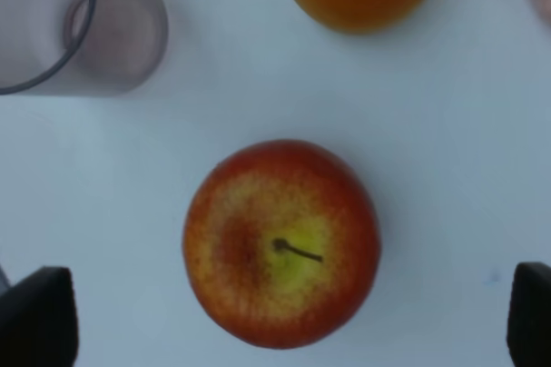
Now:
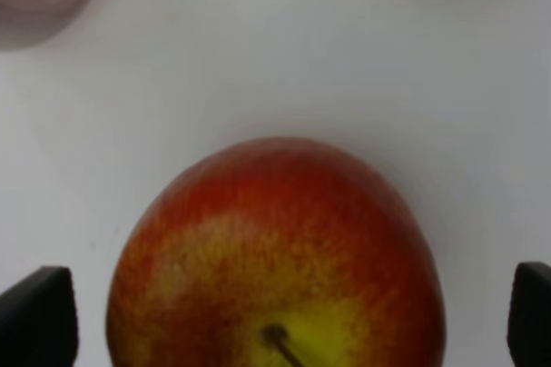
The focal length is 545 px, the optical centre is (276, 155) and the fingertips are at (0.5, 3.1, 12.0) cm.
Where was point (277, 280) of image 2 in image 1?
[280, 207]
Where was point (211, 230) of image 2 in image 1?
[243, 179]
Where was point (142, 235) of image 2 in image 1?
[204, 188]
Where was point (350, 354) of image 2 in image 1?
[323, 246]
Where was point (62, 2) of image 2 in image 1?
[139, 68]
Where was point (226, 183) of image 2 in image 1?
[249, 157]
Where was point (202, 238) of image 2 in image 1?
[238, 184]
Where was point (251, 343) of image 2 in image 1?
[267, 249]
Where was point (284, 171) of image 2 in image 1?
[281, 150]
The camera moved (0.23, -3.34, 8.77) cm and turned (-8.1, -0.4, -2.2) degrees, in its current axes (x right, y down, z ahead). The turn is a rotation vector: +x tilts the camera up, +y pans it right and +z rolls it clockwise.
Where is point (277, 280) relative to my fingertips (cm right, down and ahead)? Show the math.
Match in image 1: (280, 207)
Lens distortion: small
With the camera's turn undone = (280, 207) rotated by (8.1, 0.4, 2.2) degrees = (283, 130)
Shift in y = 130 - 280 = -150 px
Pixels from centre = 130 - 155 = -25 px
Depth = (focal length * move down - pixels from centre * move ahead) / shift = (545 * (-3.34) - (-25) * 8.77) / (-150) = (-1820.3 - (-219.25)) / (-150) = -1601.05 / (-150) = 10.7 cm
Right of the camera = (x - centre x) * depth / focal length = (277 - 276) * 10.7 / 545 = 0.0 cm
Down from the camera = (y - centre y) * depth / focal length = (280 - 155) * 10.7 / 545 = 2.5 cm
From the fingertips = (right, down, depth) - fingertips = (0.0, 2.5, 10.7) - (0.5, 3.1, 12.0) = (-0.5, -0.6, -1.3) cm
Between the fingers? maybe
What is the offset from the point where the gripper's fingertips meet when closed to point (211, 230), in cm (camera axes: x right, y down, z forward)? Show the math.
Match in image 1: (243, 179)
Lens distortion: small
With the camera's turn undone = (243, 179) rotated by (8.1, 0.4, 2.2) degrees = (247, 101)
Shift in y = 101 - 230 = -129 px
Pixels from centre = 101 - 155 = -54 px
Depth = (focal length * move down - pixels from centre * move ahead) / shift = (545 * (-3.34) - (-54) * 8.77) / (-129) = (-1820.3 - (-473.58)) / (-129) = -1346.72 / (-129) = 10.4 cm
Right of the camera = (x - centre x) * depth / focal length = (211 - 276) * 10.4 / 545 = -1.2 cm
Down from the camera = (y - centre y) * depth / focal length = (230 - 155) * 10.4 / 545 = 1.4 cm
From the fingertips = (right, down, depth) - fingertips = (-1.2, 1.4, 10.4) - (0.5, 3.1, 12.0) = (-1.7, -1.7, -1.6) cm
Between the fingers? no
